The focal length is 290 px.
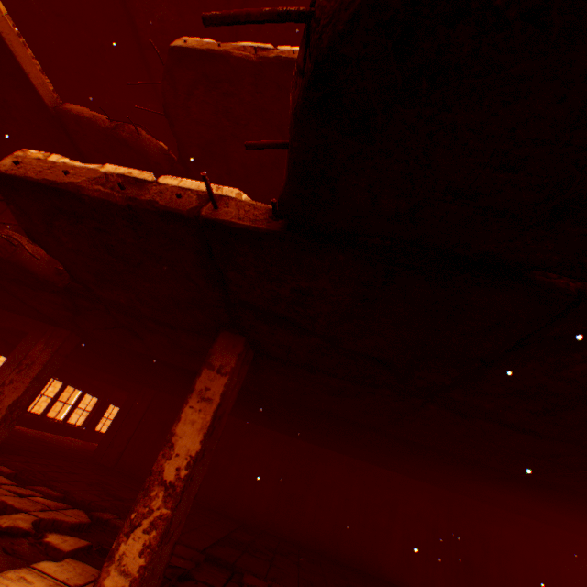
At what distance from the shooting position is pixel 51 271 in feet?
14.0

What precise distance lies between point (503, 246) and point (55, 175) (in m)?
3.35

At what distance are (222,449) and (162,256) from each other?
9.17 meters

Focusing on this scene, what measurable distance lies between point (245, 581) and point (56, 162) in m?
5.86

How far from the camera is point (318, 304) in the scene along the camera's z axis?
2.55 meters

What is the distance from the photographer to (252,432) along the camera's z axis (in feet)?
33.6

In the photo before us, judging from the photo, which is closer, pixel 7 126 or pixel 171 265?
pixel 171 265

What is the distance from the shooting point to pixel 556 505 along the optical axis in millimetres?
6359

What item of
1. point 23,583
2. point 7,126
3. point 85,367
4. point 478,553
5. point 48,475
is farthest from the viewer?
point 85,367

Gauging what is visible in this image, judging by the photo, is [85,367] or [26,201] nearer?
[26,201]

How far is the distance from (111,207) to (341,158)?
2.14m

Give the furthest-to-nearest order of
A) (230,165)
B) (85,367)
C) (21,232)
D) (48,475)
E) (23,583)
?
(85,367), (21,232), (48,475), (230,165), (23,583)

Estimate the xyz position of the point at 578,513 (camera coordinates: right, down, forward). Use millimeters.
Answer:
(6099, 4704, 6285)

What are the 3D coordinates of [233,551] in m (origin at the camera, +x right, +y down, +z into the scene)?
(-1.11, 4.76, 5.41)

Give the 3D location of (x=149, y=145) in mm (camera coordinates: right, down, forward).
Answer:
(-2811, -2882, 5711)

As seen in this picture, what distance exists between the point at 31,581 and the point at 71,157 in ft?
23.9

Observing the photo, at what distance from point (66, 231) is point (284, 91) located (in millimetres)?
3333

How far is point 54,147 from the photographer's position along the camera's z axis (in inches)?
253

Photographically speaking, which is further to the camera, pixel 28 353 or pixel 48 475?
pixel 28 353

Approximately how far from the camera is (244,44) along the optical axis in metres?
4.09

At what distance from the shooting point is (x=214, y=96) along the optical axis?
14.9ft

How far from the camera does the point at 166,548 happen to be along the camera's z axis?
9.37 ft

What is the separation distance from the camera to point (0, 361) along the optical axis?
143 feet
